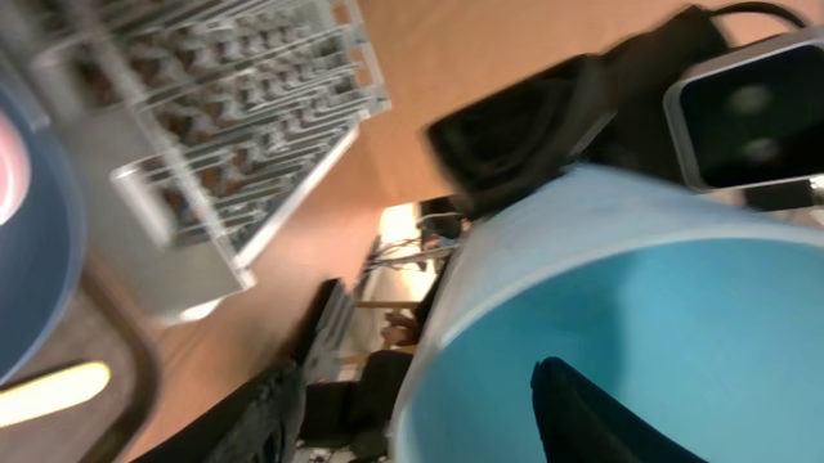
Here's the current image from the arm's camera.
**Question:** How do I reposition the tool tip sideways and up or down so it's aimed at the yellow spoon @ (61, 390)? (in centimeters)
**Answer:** left by 21.8 / down by 12.8

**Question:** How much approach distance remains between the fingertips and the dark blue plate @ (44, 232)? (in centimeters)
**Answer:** 14.0

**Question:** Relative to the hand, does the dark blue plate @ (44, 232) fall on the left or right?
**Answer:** left

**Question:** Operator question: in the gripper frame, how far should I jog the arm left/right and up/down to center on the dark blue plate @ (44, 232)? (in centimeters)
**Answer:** left by 21.0 / down by 3.1

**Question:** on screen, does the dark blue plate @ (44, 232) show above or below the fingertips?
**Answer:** above

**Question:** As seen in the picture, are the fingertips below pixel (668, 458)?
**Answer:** no

